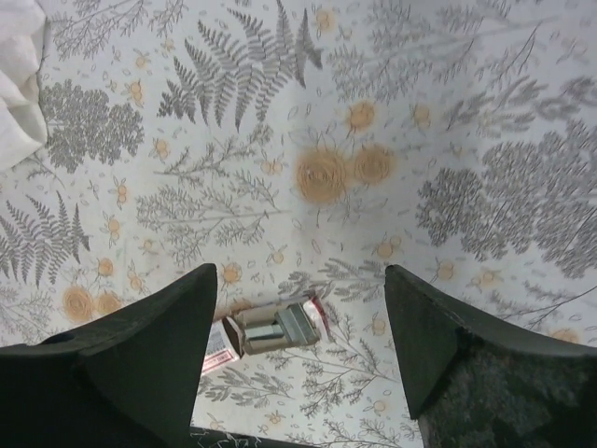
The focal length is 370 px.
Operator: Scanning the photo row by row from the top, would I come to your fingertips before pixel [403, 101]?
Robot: No.
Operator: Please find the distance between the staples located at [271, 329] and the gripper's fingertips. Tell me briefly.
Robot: 18.0cm from the fingertips.
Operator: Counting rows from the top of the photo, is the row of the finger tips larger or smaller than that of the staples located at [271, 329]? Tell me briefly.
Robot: The row number is smaller for the finger tips.
